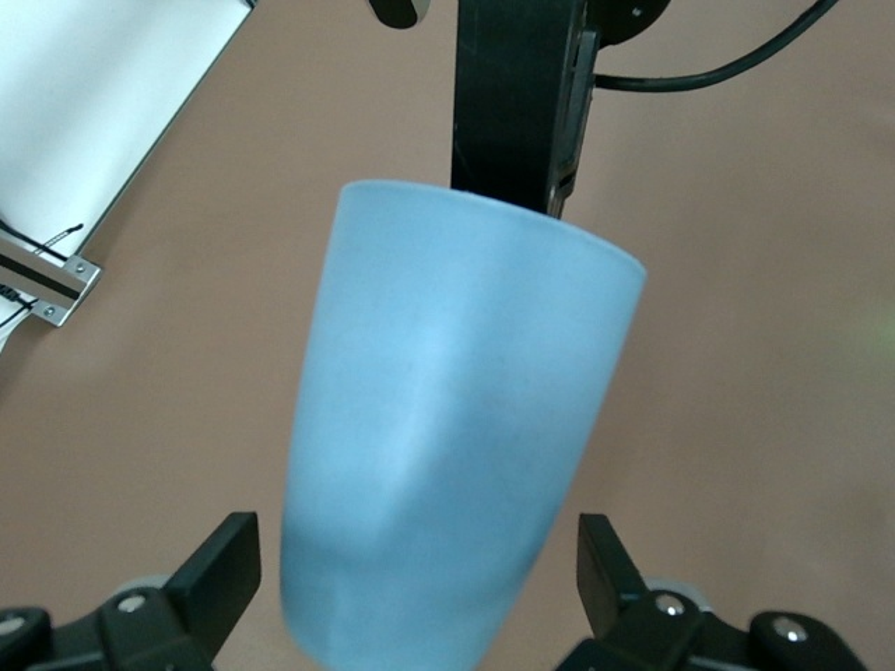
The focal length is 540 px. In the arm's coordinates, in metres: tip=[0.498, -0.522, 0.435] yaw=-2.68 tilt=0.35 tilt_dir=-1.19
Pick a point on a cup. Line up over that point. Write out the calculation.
Cup: at (473, 315)
Going straight down, the gripper lands at: (417, 546)
Offset right in the image ≈ 0.014 m
Offset up in the image ≈ 0.050 m
Image right, in the arm's axes = (cos(yaw), sin(yaw)) = (cos(-2.68), sin(-2.68)) = (-0.895, -0.445)
Image up, in the arm's axes = (-sin(yaw), cos(yaw)) = (0.445, -0.895)
Move = offset right × image right + offset up × image up = 0.014 × (-0.895, -0.445) + 0.050 × (0.445, -0.895) = (0.010, -0.051) m
New position = tip + move = (0.498, -0.522) + (0.010, -0.051) = (0.508, -0.573) m
Distance to move = √(0.010² + (-0.051)²) = 0.052 m
Lined up before moving (within 0.02 m)? 0.052 ≥ 0.02, so no
